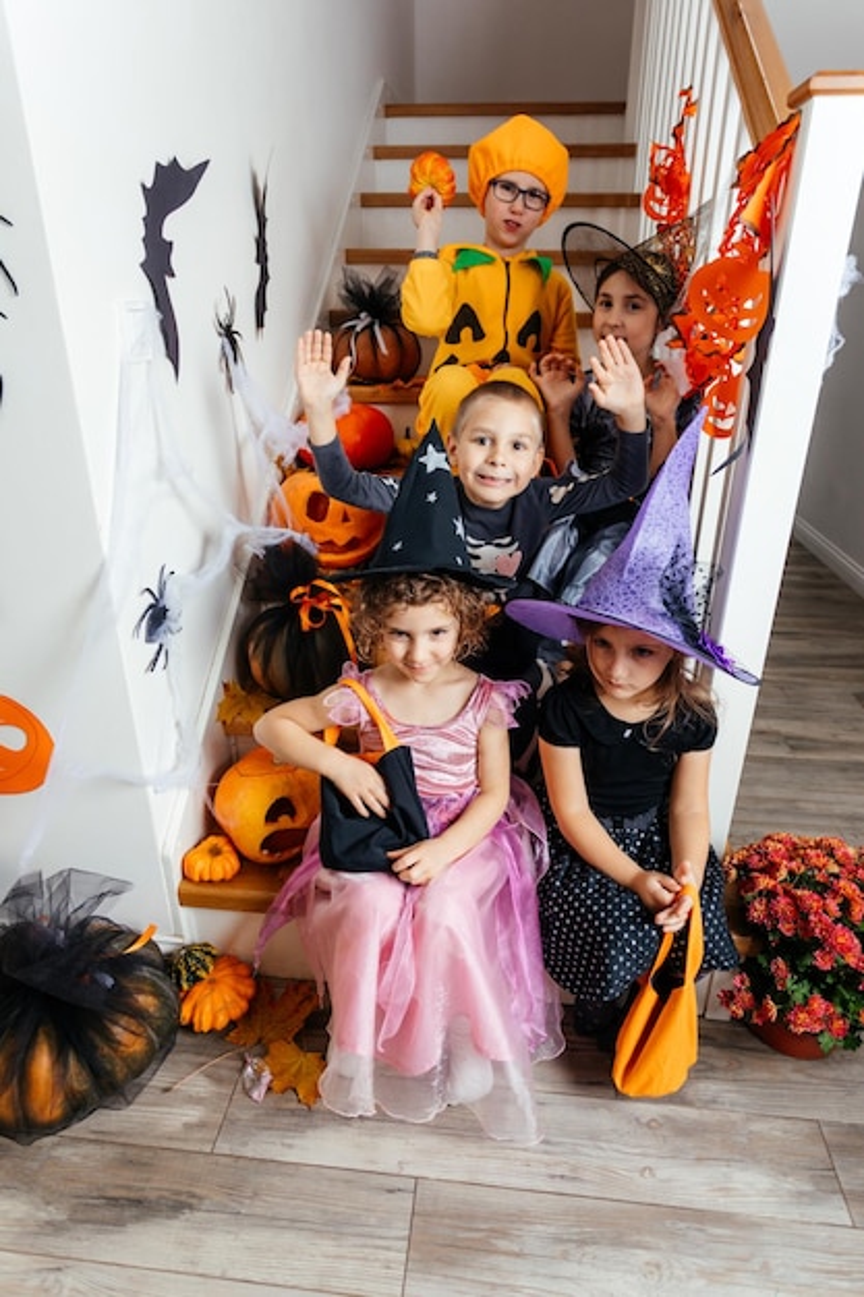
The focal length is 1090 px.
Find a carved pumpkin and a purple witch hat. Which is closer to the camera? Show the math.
Carved pumpkin: at (266, 806), depth ≈ 207.6 cm
Purple witch hat: at (645, 574), depth ≈ 168.0 cm
Compare the depths: 168.0 < 207.6
Closer: purple witch hat
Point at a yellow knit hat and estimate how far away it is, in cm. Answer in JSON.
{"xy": [519, 158], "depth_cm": 245.0}
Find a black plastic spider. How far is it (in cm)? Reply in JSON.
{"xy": [158, 620], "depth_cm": 193.6}
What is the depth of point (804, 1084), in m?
1.945
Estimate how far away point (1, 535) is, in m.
1.740
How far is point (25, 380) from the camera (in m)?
1.622
